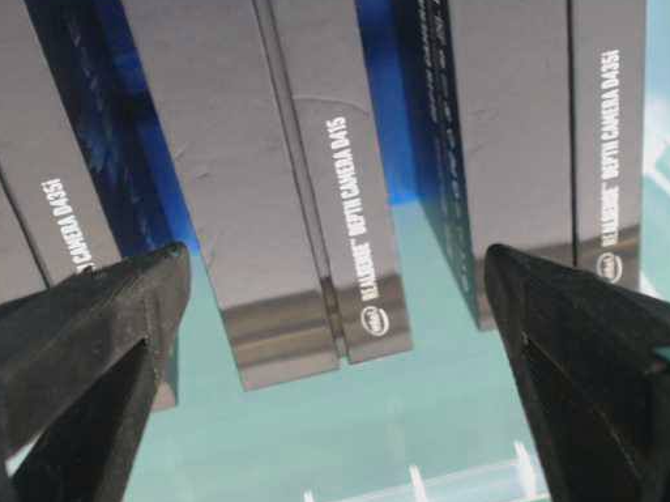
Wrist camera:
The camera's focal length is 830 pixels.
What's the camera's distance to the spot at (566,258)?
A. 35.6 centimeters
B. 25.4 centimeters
B
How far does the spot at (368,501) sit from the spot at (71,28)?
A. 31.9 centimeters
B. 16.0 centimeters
B
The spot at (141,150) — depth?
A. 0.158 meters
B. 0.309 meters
B
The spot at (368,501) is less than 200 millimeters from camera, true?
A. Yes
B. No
B
